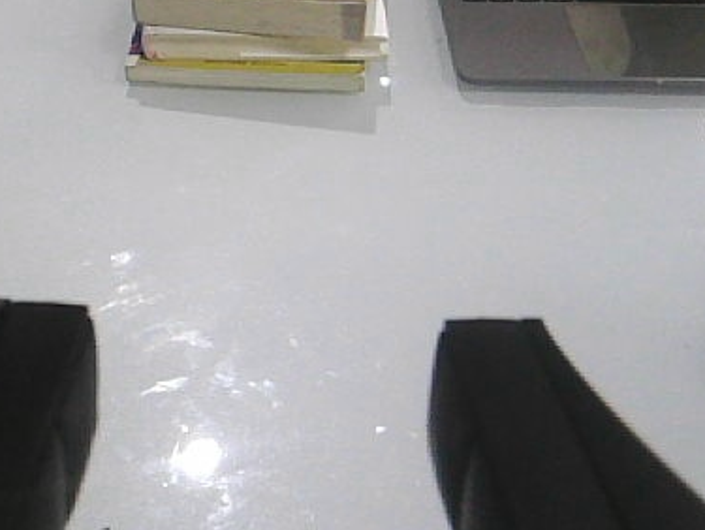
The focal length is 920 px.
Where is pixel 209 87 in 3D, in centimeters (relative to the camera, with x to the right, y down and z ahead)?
(-9.2, -11.4, 58.0)

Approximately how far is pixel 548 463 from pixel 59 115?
0.515 m

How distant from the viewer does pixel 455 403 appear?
0.102 metres

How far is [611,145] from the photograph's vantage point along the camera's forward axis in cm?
56.8

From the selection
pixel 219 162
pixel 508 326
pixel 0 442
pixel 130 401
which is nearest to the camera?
pixel 0 442

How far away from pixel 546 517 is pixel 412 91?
526mm

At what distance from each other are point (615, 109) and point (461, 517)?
1.735ft

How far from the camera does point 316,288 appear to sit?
0.476 metres

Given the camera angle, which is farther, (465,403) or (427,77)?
(427,77)

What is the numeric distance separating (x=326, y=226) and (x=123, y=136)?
0.462ft

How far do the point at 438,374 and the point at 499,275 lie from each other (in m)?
0.387

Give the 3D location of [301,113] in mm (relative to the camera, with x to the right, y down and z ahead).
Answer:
(-31, -94, 569)

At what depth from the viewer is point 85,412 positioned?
0.354 ft

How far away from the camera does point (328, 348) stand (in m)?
0.452

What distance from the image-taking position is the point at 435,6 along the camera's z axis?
661 mm

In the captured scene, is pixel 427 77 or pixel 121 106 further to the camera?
pixel 427 77

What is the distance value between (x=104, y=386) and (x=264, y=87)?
0.236 m

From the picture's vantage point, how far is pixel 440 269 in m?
0.491

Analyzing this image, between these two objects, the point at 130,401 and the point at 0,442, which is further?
the point at 130,401

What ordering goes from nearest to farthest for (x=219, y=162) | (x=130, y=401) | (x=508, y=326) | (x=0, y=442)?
(x=0, y=442) → (x=508, y=326) → (x=130, y=401) → (x=219, y=162)

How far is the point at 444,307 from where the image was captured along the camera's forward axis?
1.556 ft

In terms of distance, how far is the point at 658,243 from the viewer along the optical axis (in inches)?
20.31

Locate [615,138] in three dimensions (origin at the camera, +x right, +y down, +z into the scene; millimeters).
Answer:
(160, -78, 573)
